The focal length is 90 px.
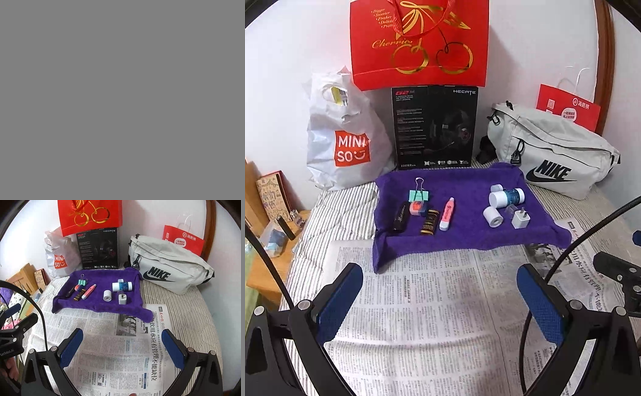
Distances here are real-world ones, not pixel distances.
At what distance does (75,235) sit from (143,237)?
38.4cm

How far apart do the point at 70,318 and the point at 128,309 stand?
8.26 inches

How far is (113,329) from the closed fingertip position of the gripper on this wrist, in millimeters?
155

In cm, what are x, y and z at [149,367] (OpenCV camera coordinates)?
(7.2, 17.2, 19.3)

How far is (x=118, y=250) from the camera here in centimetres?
42.5

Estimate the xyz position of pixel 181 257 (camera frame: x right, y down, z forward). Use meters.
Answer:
(0.238, -0.180, 0.287)

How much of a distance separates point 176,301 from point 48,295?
24.75 inches

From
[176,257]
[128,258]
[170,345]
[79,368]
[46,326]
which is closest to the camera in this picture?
[170,345]

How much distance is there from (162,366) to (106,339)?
0.596 ft

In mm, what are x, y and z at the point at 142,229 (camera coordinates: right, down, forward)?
(110, -400, 383)

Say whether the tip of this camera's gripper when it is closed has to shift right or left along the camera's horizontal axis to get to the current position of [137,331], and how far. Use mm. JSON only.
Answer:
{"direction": "right", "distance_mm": 44}

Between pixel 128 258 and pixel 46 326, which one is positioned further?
pixel 128 258

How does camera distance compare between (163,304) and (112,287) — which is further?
(112,287)

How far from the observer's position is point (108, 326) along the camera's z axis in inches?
11.08

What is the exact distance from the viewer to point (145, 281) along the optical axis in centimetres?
42.0

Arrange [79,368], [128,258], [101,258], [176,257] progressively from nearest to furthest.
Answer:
[79,368] → [176,257] → [101,258] → [128,258]

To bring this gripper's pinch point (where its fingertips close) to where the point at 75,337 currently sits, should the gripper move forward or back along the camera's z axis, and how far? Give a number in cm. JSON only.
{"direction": "back", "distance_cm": 4.3}

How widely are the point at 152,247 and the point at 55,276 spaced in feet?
1.860

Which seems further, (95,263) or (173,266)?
(95,263)

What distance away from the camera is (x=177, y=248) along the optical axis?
11.77 inches

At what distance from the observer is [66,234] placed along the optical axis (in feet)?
1.031

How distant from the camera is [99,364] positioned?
0.201m

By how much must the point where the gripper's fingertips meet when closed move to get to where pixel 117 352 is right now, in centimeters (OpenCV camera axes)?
(-1.5, 9.7, 9.6)

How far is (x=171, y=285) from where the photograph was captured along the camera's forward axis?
0.348 meters

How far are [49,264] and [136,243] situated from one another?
19.23 inches

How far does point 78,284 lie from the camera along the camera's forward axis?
0.401 meters

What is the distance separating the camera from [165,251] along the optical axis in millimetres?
326
